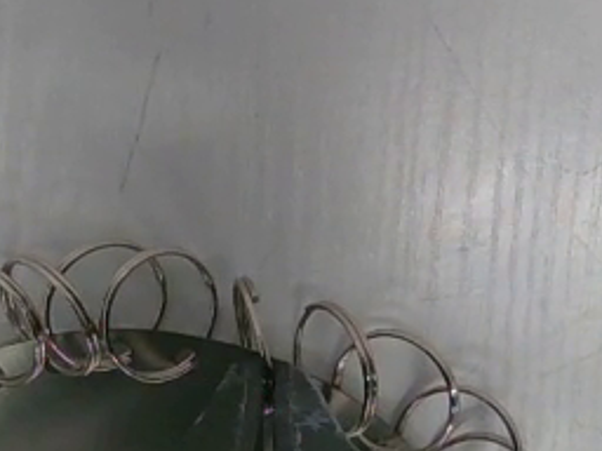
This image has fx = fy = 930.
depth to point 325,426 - 11.3 centimetres
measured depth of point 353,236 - 15.2 centimetres
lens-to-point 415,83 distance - 14.9 centimetres
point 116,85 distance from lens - 14.9 centimetres
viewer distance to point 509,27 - 14.9 centimetres
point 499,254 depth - 15.3 centimetres
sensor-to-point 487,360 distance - 15.6 centimetres
